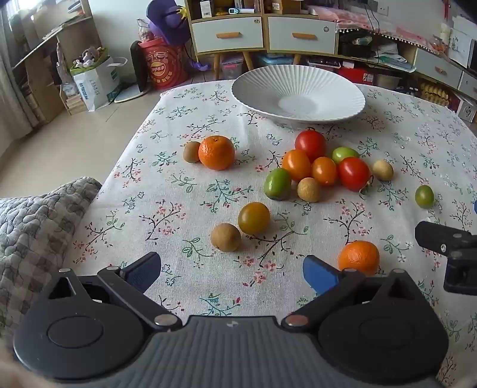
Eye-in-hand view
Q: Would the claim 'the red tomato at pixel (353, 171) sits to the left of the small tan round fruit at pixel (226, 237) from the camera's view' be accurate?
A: no
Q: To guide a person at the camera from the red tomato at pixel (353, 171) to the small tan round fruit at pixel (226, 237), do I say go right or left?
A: left
